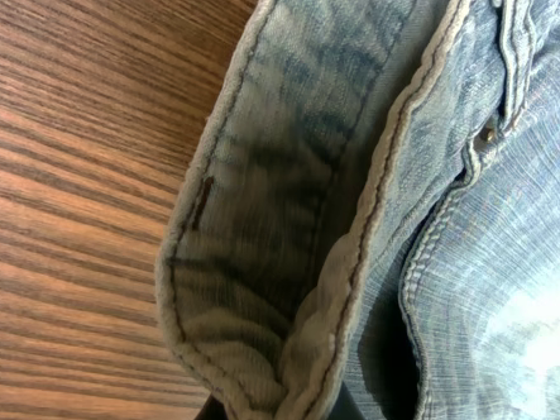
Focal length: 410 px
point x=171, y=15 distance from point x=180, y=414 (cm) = 15
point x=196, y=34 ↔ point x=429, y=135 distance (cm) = 8
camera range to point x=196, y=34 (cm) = 10
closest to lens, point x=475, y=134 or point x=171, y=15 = point x=171, y=15
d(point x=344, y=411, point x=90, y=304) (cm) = 10
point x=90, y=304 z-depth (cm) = 13
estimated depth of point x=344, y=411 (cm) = 6
